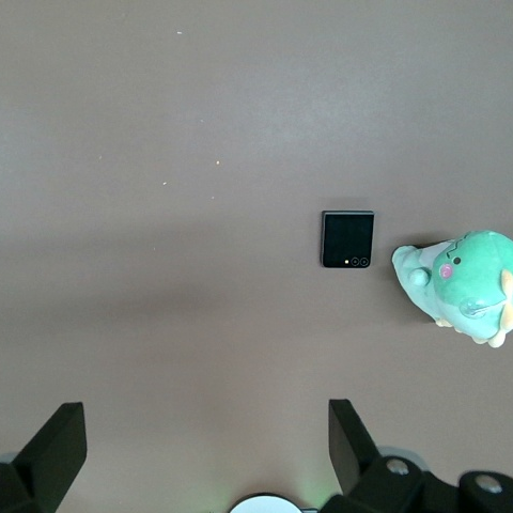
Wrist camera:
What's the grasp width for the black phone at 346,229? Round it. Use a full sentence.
The black phone at 346,229 has a width of 7 cm.
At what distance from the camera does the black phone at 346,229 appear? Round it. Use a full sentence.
The black phone at 346,229 has a depth from the camera of 60 cm.
